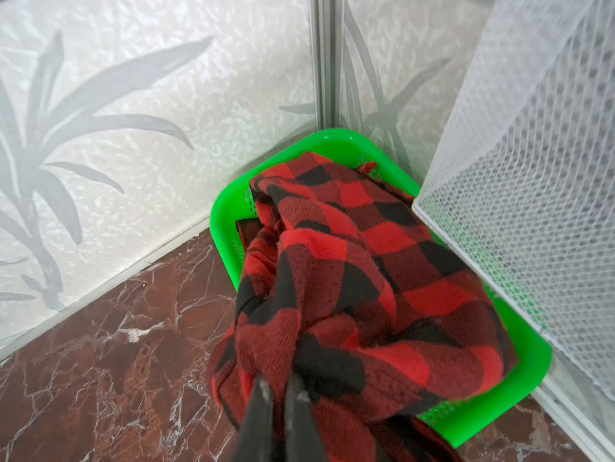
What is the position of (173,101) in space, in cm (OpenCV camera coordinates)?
(-18.2, -16.4, 33.2)

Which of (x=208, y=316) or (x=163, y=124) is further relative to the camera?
(x=208, y=316)

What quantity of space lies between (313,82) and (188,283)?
388 millimetres

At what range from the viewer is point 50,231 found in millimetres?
344

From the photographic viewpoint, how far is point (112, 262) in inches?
17.69

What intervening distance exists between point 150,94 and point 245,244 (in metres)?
0.22

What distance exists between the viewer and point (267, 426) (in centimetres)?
6.7

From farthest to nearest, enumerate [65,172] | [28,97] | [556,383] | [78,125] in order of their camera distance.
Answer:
[556,383], [65,172], [78,125], [28,97]

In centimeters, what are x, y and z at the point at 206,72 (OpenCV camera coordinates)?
(-13.6, -19.8, 33.4)

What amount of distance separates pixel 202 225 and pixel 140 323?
190 millimetres

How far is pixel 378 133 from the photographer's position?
0.43 metres

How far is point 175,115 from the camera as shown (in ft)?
1.14

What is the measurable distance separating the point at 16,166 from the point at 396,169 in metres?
0.48

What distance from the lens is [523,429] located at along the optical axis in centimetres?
33.1

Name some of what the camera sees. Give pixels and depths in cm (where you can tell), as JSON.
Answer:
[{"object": "green basket", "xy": [231, 208], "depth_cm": 39.2}, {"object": "red-and-black buffalo-check shirt", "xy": [354, 280]}]

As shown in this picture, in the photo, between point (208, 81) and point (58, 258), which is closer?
point (208, 81)

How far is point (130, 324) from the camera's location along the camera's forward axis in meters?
0.41

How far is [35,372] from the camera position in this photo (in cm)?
38.2
